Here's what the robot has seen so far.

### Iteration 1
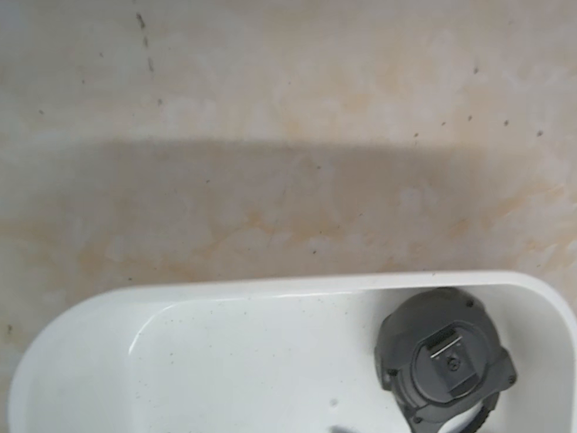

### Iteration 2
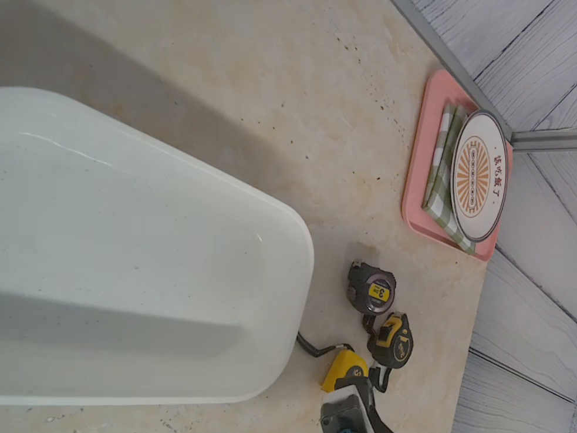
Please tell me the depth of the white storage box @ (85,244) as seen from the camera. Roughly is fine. 34 centimeters
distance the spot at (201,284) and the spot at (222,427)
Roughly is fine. 14 centimeters
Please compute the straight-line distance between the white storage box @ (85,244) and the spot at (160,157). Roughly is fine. 9 centimeters
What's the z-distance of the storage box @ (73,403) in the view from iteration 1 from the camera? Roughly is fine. 18 centimeters
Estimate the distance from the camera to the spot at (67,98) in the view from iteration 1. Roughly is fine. 22 centimeters
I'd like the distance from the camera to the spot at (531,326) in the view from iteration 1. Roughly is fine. 18 centimeters
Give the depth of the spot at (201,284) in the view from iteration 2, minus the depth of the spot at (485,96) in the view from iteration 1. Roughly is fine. 17 centimeters
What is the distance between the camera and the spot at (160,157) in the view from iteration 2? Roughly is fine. 31 centimeters
